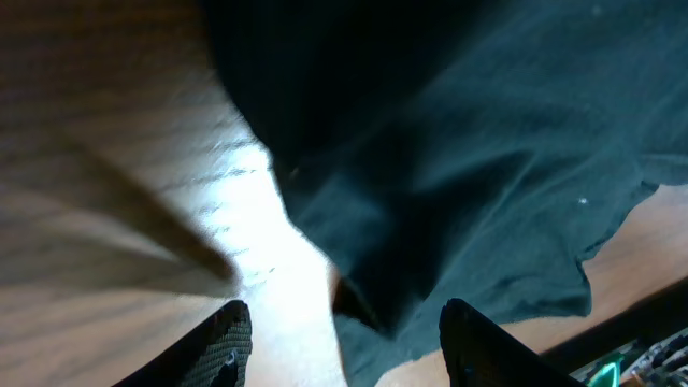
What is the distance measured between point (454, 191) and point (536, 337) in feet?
0.632

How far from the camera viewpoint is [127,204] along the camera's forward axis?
7.1 cm

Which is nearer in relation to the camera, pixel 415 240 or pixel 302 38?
pixel 302 38

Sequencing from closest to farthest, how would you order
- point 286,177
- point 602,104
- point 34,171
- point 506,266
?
point 34,171, point 286,177, point 602,104, point 506,266

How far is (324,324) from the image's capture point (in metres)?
0.127

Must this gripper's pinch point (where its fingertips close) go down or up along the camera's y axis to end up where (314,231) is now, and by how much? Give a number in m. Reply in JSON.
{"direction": "up", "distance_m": 0.023}

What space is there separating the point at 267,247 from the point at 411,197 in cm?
4.3

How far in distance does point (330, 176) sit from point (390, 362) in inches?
4.76

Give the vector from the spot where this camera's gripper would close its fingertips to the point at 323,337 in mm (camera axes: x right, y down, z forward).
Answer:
(-8, 20, 37)

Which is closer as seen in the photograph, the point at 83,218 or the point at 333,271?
the point at 83,218

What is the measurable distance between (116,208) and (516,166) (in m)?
0.108

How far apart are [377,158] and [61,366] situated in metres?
0.099

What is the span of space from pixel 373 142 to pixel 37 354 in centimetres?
9.8

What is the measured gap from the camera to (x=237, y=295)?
0.100 meters

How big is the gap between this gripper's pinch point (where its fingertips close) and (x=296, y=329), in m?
0.034

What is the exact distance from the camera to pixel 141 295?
87mm

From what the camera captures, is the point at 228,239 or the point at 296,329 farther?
the point at 296,329

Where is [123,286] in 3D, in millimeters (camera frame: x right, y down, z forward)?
(-54, 22, 83)

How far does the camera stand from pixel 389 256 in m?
0.116

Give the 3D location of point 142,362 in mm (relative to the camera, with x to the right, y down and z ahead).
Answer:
(-60, 50, 102)

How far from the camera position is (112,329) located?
90 mm

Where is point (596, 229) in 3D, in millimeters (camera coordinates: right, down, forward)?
(120, 17, 167)

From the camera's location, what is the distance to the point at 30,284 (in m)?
0.074

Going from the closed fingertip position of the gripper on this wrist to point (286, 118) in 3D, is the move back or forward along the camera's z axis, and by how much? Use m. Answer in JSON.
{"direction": "back", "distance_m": 0.021}

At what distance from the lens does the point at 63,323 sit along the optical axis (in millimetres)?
83

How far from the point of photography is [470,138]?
9.4 centimetres

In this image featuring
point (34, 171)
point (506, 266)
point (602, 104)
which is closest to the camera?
point (34, 171)
